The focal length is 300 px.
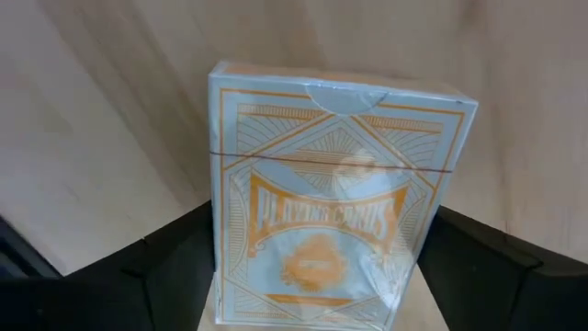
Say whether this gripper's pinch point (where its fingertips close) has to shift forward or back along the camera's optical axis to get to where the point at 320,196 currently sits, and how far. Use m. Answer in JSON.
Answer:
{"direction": "back", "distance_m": 0.026}

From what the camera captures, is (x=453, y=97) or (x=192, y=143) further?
(x=192, y=143)

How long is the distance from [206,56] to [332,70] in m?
0.038

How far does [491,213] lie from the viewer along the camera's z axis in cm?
11.0

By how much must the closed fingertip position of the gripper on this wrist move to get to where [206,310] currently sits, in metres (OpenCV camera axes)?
(-0.050, 0.048, 0.027)

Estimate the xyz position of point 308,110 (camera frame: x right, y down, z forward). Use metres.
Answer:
(0.004, -0.013, 0.072)

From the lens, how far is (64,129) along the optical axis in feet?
0.335

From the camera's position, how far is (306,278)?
0.095 m

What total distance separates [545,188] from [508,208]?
0.013 metres

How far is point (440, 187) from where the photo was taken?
0.081m

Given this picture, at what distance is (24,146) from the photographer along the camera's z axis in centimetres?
10.6

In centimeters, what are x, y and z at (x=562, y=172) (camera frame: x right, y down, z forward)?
(9.4, 0.3, 10.2)

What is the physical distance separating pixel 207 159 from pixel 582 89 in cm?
12.1

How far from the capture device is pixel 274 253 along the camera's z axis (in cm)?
9.1

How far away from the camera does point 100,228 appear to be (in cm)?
12.0

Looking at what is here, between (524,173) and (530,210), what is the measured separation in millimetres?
17

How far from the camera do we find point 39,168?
0.358ft

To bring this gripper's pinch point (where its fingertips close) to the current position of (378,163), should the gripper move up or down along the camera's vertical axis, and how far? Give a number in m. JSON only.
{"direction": "up", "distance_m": 0.019}

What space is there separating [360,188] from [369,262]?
2.7 cm

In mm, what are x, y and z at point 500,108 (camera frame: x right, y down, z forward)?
(66, -18, 94)

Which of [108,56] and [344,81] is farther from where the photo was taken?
[108,56]

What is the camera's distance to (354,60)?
3.54 inches

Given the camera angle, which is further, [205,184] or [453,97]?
[205,184]

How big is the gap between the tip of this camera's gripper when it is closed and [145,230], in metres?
0.070

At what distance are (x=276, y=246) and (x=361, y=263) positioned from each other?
0.027 meters
